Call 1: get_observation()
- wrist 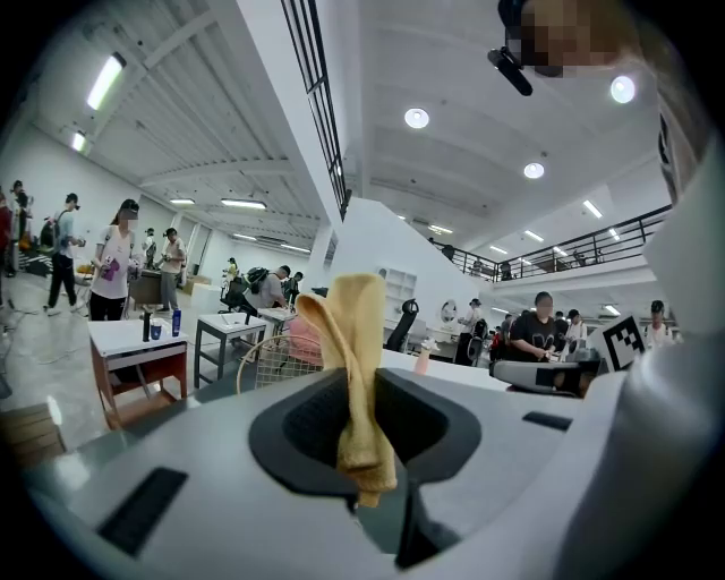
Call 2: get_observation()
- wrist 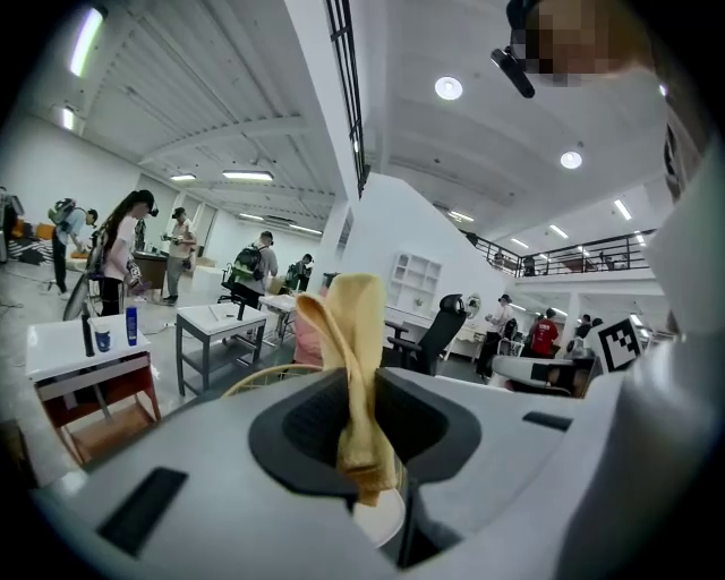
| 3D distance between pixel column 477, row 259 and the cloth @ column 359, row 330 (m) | 4.44 |
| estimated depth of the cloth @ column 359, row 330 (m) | 0.11 |
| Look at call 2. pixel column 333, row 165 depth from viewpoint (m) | 1.91 |
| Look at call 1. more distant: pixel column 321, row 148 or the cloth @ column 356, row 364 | pixel column 321, row 148 |
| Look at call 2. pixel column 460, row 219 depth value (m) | 7.34 |
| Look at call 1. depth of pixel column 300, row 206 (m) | 3.28 |
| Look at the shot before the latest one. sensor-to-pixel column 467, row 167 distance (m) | 4.43 |
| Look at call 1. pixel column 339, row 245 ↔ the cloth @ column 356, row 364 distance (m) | 4.29 |
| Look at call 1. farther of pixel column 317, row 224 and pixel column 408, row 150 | pixel column 408, row 150 |
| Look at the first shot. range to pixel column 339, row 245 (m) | 4.22 |
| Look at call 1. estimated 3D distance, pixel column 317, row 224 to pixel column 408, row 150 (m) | 4.00 |
